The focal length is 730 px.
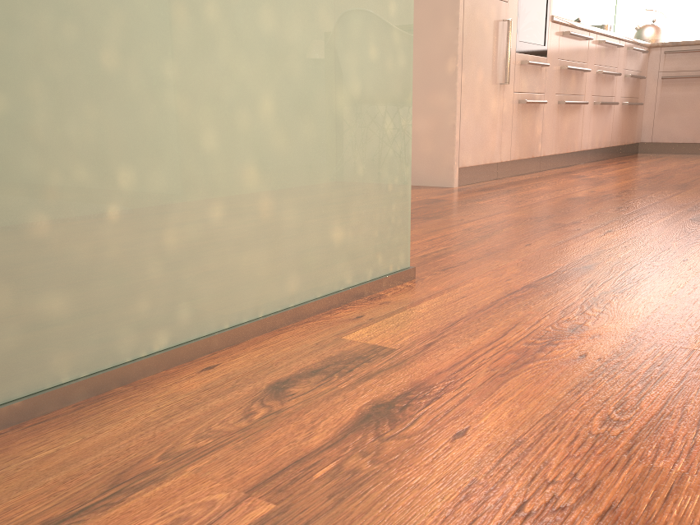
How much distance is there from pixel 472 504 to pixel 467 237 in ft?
5.00

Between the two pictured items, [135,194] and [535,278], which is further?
[535,278]

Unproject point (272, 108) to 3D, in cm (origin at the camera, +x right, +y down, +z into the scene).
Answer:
(-12, -24, 117)

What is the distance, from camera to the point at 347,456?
0.76 meters

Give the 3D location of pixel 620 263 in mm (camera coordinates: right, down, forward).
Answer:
(648, 3, 1752)

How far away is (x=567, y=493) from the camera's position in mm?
679

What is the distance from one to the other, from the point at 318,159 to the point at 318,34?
0.21m

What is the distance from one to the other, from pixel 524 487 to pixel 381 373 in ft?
1.14

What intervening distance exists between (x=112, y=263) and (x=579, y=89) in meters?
4.54

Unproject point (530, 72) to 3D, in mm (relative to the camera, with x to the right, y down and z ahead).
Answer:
(1021, -1069, 4217)

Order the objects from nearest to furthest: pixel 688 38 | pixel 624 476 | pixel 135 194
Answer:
pixel 624 476 < pixel 135 194 < pixel 688 38

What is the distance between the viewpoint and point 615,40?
545cm

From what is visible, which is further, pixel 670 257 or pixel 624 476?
pixel 670 257

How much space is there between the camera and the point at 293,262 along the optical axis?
1.26 meters

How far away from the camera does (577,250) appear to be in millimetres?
1926

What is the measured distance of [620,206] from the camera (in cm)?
282

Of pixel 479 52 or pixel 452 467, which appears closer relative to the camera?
pixel 452 467

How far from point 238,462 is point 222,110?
0.55 metres

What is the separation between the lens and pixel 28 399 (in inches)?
33.6

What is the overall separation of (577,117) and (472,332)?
13.6 ft

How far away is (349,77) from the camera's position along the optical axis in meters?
1.34

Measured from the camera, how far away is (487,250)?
1939 mm

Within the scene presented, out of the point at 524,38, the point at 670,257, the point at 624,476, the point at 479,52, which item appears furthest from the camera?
the point at 524,38
